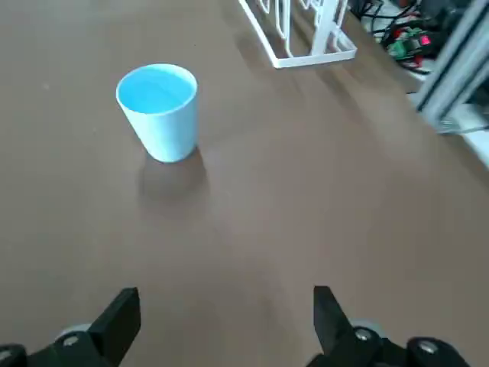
Compared with the fingertips, the blue cup sits off to the side by 8.7 cm left.
The forward distance from the fingertips along the gripper's pointing direction to the blue cup is 17.7 cm.
